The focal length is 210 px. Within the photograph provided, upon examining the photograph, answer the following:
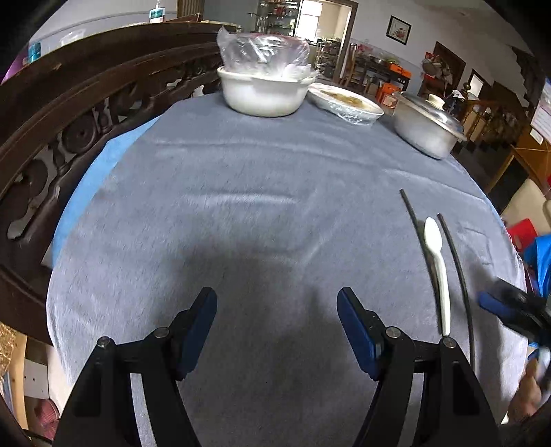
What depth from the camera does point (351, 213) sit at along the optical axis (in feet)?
0.72

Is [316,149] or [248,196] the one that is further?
[316,149]

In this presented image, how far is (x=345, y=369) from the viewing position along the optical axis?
0.13 metres

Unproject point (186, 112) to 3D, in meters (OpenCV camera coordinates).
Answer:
(-0.168, -0.235, 0.326)

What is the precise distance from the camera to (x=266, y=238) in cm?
18.5

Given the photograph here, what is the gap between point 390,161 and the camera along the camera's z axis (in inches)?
12.31

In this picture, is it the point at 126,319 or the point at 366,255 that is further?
the point at 366,255

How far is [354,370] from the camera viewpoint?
0.13 meters

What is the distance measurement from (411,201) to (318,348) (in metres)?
0.24

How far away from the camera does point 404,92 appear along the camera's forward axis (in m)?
0.35

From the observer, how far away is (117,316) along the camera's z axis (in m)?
0.12

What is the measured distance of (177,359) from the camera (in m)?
0.06

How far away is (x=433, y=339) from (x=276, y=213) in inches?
7.98

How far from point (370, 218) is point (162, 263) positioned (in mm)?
213

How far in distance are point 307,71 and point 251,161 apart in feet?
0.72

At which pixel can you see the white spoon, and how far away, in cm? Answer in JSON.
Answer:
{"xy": [442, 275], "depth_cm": 17.3}

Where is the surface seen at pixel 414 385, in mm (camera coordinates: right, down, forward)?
(119, 128, 117)

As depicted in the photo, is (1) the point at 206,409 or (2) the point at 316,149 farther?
(2) the point at 316,149
